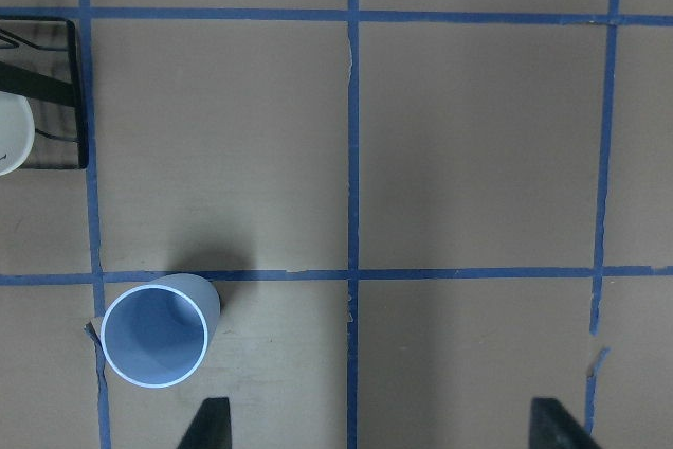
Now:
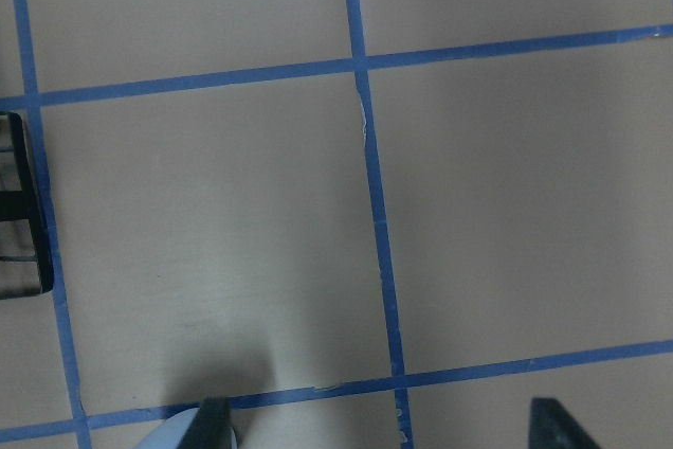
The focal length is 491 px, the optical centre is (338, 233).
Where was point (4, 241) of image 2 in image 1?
[50, 122]
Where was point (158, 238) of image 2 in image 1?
[175, 137]
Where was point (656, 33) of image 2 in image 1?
[592, 20]
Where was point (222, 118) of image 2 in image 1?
[237, 45]
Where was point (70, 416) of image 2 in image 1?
[89, 270]
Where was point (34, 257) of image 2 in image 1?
[75, 139]
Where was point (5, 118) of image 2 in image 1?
[64, 23]
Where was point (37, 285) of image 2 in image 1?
[75, 162]
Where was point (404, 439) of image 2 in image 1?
[351, 320]
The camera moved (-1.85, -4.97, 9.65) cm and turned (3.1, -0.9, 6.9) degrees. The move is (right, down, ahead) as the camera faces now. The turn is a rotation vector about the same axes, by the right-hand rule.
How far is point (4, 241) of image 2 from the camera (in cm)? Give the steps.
Same point in image 1: (50, 122)
Lens distortion: small
Corrected for the turn = (50, 122) rotated by (-3.1, 0.9, -6.9) degrees = (53, 185)
Parallax in y = 185 - 241 = -56 px
Pixels from centre = 185 - 233 = -48 px
Depth = (focal length · move down - pixels from centre · move ahead) / parallax = (491 · (-4.97) - (-48) · 9.65) / (-56) = (-2440.27 - (-463.2)) / (-56) = -1977.07 / (-56) = 35.3 cm
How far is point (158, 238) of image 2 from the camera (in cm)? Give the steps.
Same point in image 1: (175, 137)
Lens distortion: small
Corrected for the turn = (175, 137) rotated by (-3.1, 0.9, -6.9) degrees = (176, 184)
Parallax in y = 184 - 238 = -54 px
Pixels from centre = 184 - 233 = -49 px
Depth = (focal length · move down - pixels from centre · move ahead) / parallax = (491 · (-4.97) - (-49) · 9.65) / (-54) = (-2440.27 - (-472.85)) / (-54) = -1967.42 / (-54) = 36.4 cm
